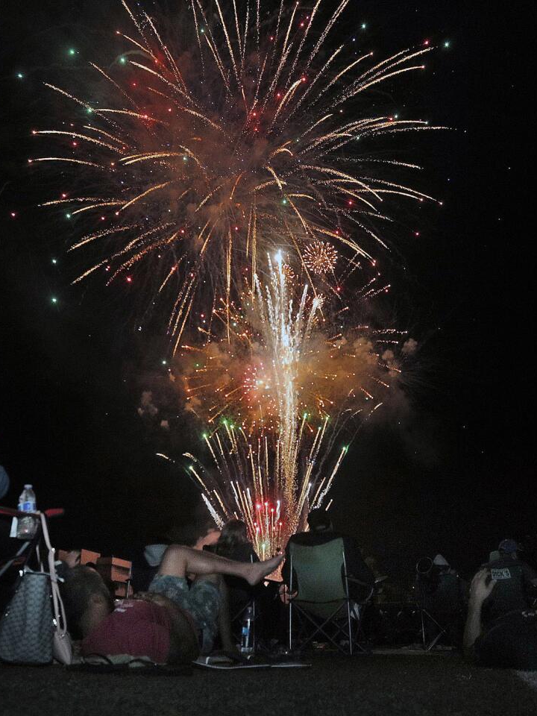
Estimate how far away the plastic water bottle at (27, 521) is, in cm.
337.3
